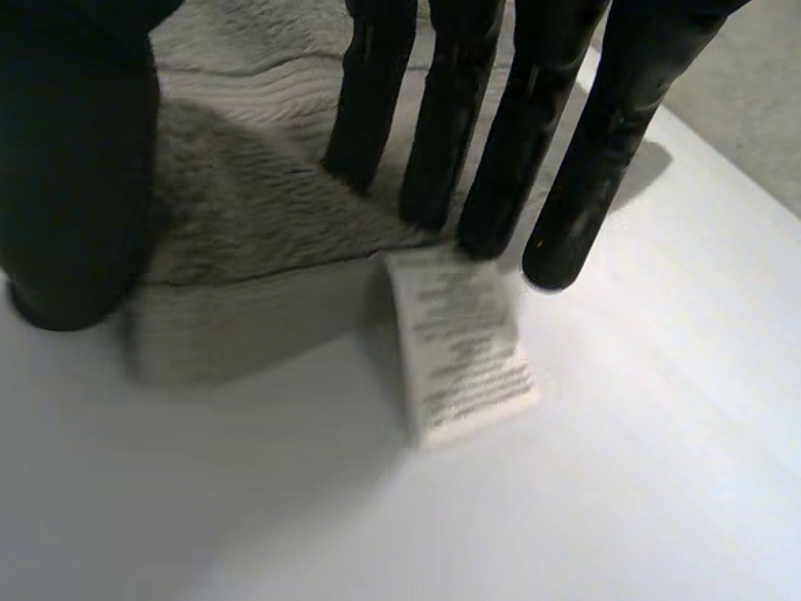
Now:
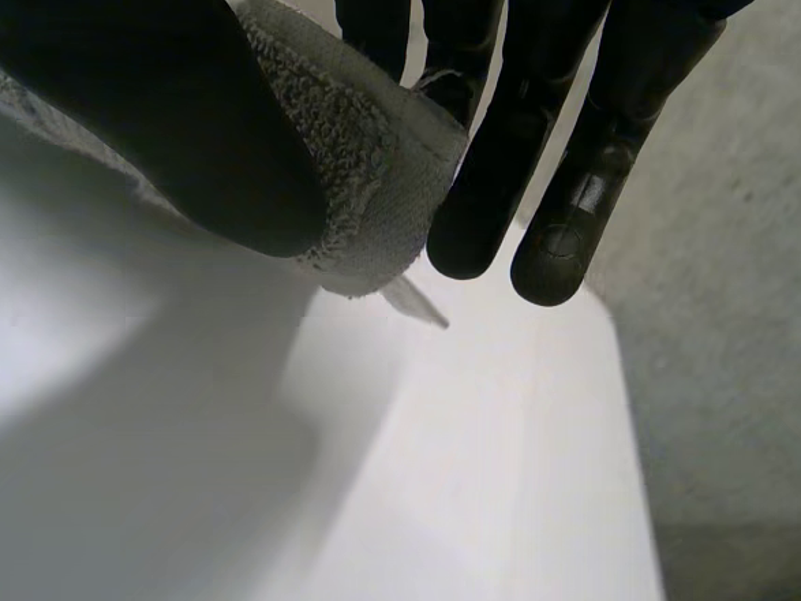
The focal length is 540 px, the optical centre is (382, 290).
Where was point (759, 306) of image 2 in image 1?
out of view
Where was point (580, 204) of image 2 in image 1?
moved
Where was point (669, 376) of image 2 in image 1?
out of view
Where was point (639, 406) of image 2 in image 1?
out of view
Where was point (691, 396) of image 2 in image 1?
out of view
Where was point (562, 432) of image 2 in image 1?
out of view
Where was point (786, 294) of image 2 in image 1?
out of view
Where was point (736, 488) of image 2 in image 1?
out of view
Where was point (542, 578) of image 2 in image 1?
out of view
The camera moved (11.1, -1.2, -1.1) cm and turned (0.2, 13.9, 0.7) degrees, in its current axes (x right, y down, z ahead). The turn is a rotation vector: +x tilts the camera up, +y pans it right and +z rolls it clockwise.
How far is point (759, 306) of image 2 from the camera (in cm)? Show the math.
In image 1: out of view, so can't triangulate
Depth by eye ~ 67.5 cm
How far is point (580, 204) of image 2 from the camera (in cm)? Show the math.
In image 1: it moved, so can't triangulate
Depth by eye ~ 12.3 cm
